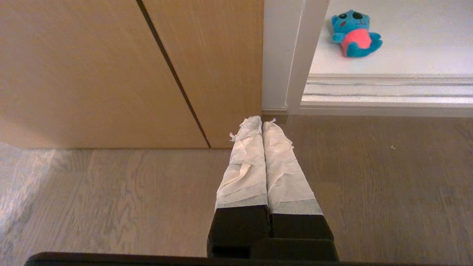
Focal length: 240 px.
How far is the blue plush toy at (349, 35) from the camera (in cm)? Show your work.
Actual span ≈ 10.5 cm
Opposite edges: (339, 42), (369, 24)
Apparent span = √((369 - 339)² + (42 - 24)²) = 35 px
Distance = focal length · actual span / apparent span = 240 · 10.5 / 35 = 72.0 cm
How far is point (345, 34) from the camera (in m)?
0.722
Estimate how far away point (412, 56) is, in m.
0.742
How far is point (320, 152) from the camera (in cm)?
71.7
